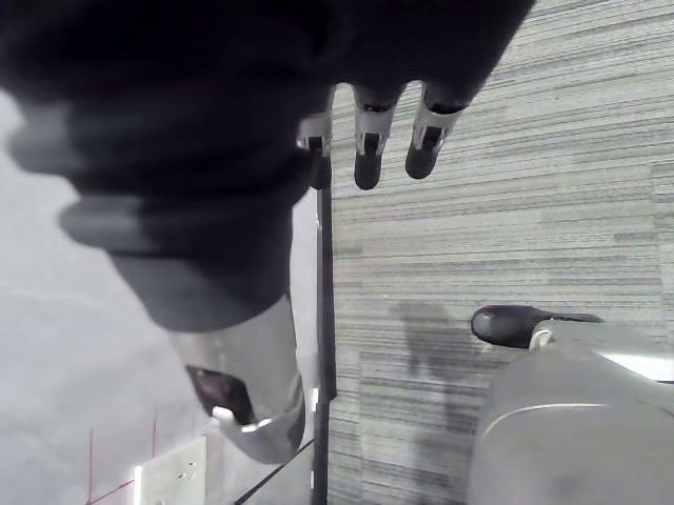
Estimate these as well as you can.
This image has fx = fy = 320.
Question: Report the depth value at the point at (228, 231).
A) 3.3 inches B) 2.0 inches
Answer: B) 2.0 inches

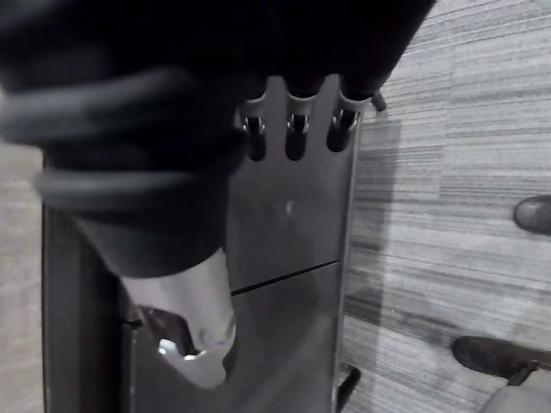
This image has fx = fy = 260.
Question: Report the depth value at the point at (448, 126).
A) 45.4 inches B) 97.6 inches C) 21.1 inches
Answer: C) 21.1 inches

